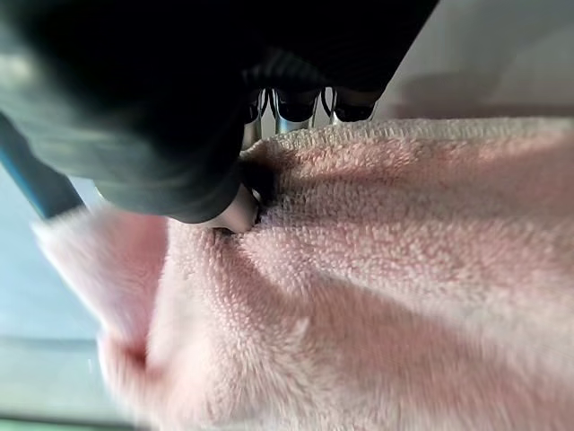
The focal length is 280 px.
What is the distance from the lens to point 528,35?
12.5 cm

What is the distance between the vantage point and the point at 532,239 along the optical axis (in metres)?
0.11

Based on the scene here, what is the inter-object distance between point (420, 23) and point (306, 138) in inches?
1.74

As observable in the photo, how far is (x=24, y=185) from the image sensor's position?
123 mm

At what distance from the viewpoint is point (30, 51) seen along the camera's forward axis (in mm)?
35

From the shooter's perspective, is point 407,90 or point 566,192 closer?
point 566,192

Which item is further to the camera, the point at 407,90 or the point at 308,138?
the point at 407,90

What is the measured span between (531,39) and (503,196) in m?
0.08

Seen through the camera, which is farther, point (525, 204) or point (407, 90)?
point (407, 90)

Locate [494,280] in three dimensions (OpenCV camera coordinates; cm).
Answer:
(8.6, 2.0, 11.0)

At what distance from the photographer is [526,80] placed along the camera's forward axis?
13.7cm

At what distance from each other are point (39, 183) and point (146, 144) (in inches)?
4.30

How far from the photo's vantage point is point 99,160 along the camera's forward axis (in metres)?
0.05

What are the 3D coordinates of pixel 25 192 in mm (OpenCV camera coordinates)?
(-111, -16, 127)

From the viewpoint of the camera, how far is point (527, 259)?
110 mm

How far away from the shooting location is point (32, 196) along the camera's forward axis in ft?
0.41

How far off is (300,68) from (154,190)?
0.05 m
